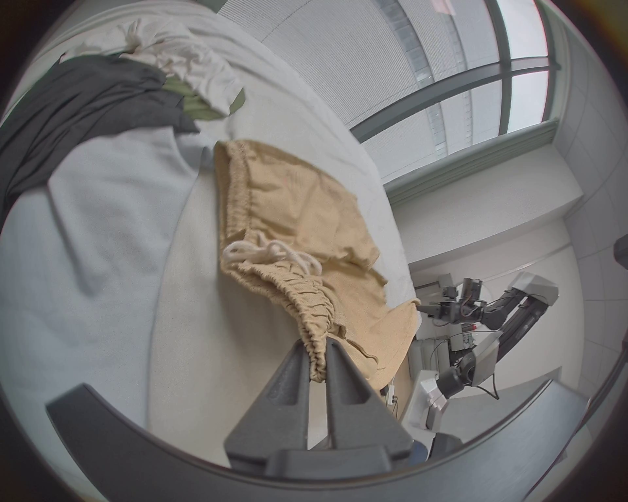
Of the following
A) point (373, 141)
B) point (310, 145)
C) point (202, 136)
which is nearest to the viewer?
point (202, 136)

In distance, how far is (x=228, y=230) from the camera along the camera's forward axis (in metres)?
0.170

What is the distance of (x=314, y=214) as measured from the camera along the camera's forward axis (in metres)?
0.315

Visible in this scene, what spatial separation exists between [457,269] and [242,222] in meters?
2.659

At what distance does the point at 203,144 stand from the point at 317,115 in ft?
2.050

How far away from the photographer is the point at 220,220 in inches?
6.97

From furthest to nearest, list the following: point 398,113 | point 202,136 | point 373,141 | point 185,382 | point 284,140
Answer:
point 373,141, point 398,113, point 284,140, point 202,136, point 185,382

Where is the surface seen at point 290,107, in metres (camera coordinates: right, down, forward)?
(-0.069, -0.433, 0.411)

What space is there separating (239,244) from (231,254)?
0.012 meters

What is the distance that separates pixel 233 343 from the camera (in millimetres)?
148

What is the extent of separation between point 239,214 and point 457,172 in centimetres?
218.5

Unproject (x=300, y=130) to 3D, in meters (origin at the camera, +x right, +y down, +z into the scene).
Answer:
(-0.035, -0.333, 0.408)

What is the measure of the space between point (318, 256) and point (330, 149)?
0.478 meters

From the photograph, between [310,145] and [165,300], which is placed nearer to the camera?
[165,300]

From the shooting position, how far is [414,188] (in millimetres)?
1684

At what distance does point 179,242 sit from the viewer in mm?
139

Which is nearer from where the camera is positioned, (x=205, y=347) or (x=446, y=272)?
(x=205, y=347)

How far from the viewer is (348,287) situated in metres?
0.329

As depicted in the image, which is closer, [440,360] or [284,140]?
[284,140]

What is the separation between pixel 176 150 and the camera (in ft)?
0.426

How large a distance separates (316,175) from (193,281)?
0.340 m

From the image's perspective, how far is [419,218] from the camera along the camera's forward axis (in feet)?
5.928

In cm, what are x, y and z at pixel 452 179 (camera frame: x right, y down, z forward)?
(158.6, -81.0, 149.4)
